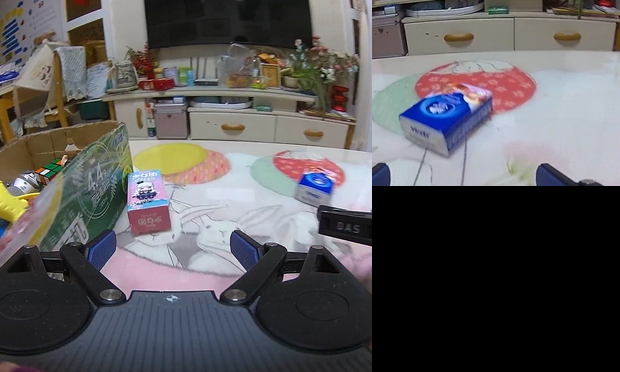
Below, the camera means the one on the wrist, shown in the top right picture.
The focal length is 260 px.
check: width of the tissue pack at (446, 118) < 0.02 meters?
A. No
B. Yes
A.
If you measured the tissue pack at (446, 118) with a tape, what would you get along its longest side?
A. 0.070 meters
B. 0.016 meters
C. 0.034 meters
A.
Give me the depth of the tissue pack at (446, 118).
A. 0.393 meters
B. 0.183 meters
B.
